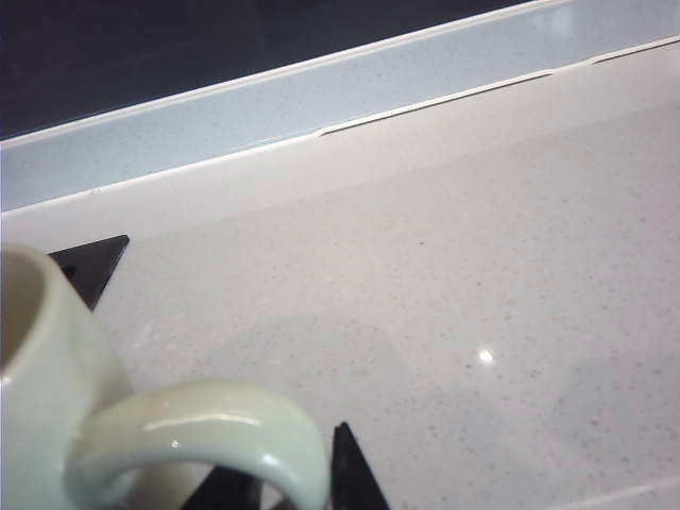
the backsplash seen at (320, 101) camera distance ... 0.38m.
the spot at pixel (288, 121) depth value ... 0.39m.
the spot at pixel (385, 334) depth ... 0.19m.
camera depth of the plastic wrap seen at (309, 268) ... Not in frame.
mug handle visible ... Yep.
